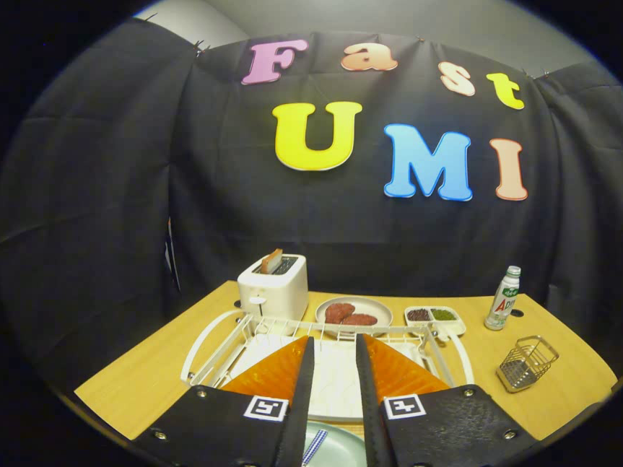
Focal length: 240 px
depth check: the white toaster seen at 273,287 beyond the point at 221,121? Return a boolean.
false
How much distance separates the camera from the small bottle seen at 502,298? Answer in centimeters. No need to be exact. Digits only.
43
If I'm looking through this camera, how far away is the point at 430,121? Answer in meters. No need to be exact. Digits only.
0.74
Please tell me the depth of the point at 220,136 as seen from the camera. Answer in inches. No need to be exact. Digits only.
32
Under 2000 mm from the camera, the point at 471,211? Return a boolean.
true
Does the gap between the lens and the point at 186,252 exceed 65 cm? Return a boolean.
true
